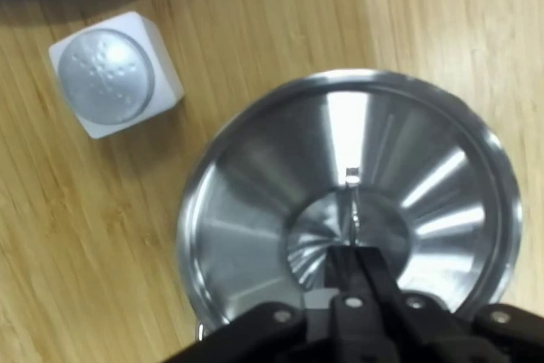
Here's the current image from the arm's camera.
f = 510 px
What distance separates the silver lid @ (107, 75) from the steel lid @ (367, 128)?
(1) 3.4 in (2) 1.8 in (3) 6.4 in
1
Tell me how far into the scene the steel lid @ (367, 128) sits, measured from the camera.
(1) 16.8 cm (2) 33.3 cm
1
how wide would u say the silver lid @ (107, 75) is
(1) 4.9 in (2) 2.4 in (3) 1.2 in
3
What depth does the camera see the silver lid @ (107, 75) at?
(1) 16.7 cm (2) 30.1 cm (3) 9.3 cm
1
